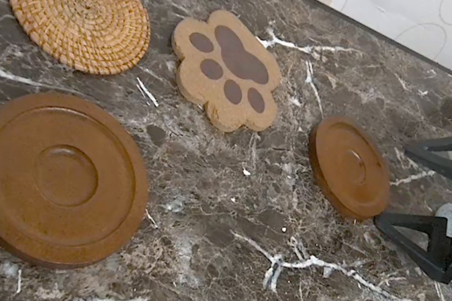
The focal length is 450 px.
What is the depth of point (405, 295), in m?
0.459
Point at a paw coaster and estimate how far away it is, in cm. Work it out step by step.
Location: (228, 77)
Edges: (178, 24), (274, 120)
Apparent span = √((274 - 178)² + (120 - 24)²) = 136 px
True span ≈ 11.8 cm
Distance from the camera = focal length × true span / apparent span = 450 × 11.8 / 136 = 39.0 cm
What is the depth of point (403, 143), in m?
0.568
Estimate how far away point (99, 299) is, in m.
0.281
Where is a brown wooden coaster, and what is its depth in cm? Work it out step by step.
Location: (57, 166)
Edges: (58, 94), (58, 266)
Apparent span = 266 - 94 = 172 px
True span ≈ 10.8 cm
Distance from the camera = focal length × true span / apparent span = 450 × 10.8 / 172 = 28.3 cm
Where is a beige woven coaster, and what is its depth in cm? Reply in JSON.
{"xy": [80, 13], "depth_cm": 34.3}
